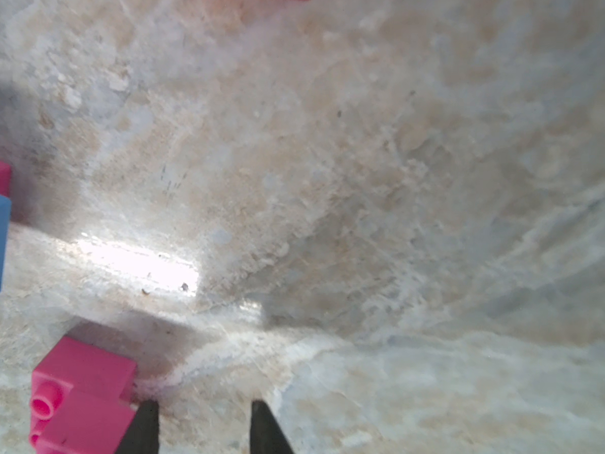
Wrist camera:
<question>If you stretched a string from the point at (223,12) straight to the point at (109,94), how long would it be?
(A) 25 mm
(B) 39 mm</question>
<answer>B</answer>
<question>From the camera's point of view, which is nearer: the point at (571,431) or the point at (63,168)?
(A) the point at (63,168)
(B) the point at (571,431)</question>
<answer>A</answer>
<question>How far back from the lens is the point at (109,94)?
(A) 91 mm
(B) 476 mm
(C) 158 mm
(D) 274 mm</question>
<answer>A</answer>
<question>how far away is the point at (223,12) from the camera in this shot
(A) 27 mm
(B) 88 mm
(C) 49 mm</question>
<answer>B</answer>
